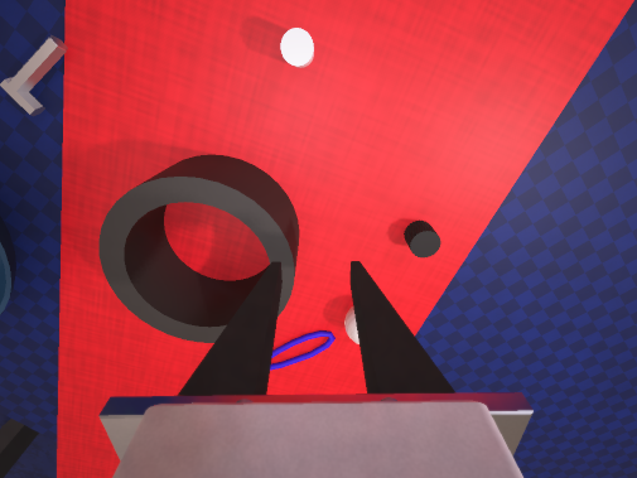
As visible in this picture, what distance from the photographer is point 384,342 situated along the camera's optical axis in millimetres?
102

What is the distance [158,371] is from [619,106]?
1.194ft

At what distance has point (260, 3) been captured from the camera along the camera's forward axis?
159mm

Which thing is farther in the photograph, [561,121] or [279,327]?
[279,327]

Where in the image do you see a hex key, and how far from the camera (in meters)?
[34,75], 0.167 meters

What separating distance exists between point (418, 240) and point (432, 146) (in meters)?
0.055

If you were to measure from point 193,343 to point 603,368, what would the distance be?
0.338 metres

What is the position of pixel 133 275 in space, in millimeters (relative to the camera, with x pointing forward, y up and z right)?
(176, -20, -100)

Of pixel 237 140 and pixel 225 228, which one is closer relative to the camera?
pixel 237 140

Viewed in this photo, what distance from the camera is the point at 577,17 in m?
0.161

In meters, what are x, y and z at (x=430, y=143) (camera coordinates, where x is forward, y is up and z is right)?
(0.188, 0.055, 0.065)

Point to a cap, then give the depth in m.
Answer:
[421,239], 0.197 m

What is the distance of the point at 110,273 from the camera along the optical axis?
17.1 cm

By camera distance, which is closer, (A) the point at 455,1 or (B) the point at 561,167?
(A) the point at 455,1

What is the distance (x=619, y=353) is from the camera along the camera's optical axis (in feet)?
0.865

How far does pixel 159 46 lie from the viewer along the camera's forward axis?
6.57 inches

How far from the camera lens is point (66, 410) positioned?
0.292m

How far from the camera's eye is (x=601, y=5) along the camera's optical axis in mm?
159

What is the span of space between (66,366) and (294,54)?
298 millimetres
